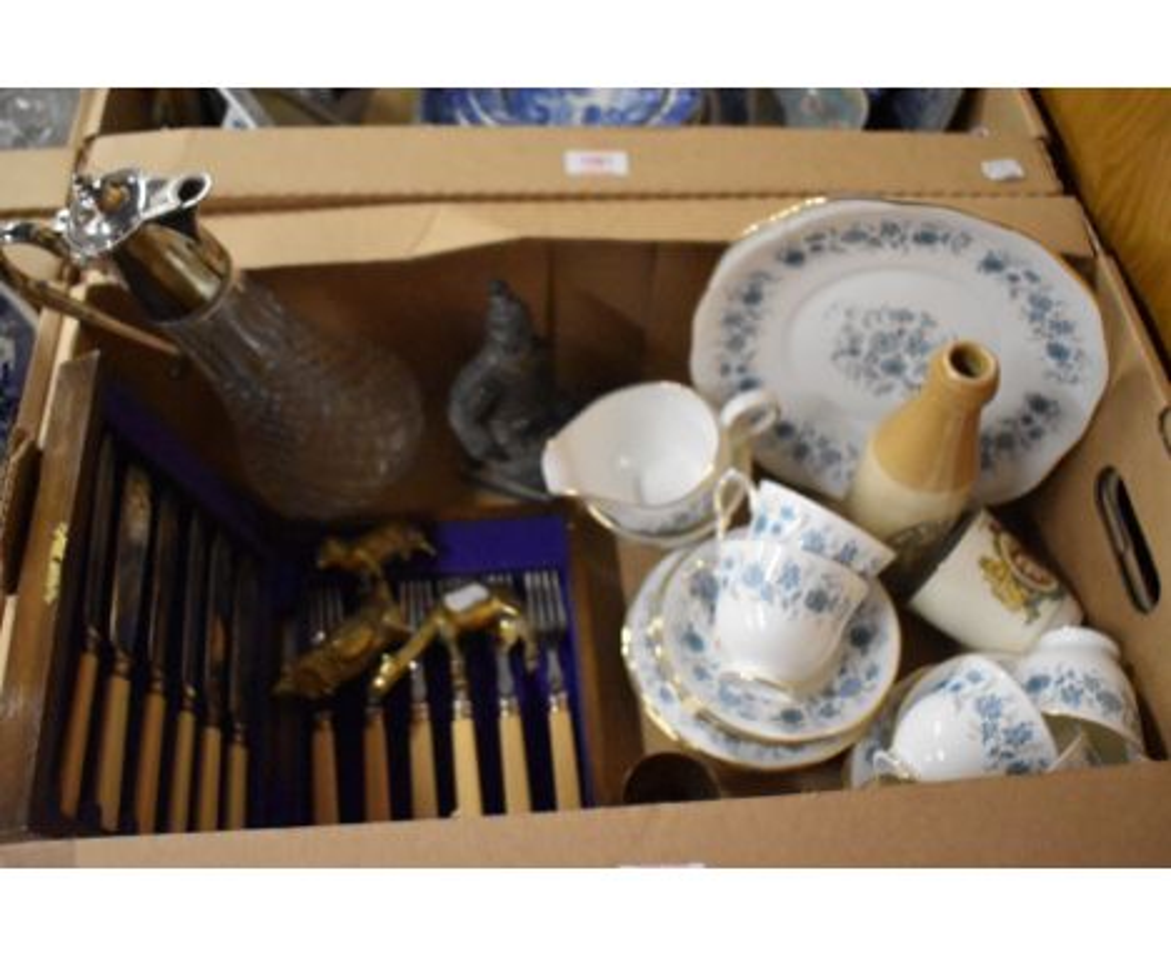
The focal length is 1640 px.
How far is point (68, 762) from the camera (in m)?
0.820
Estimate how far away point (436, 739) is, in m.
0.993
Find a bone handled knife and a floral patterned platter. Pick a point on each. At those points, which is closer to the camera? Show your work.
Bone handled knife: pixel (91, 634), depth ≈ 85.8 cm
Floral patterned platter: pixel (887, 331), depth ≈ 97.6 cm
Comparison: 85.8 < 97.6
Answer: bone handled knife
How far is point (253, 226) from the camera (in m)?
0.956
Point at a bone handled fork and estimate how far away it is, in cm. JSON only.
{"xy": [556, 684], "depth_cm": 99.6}
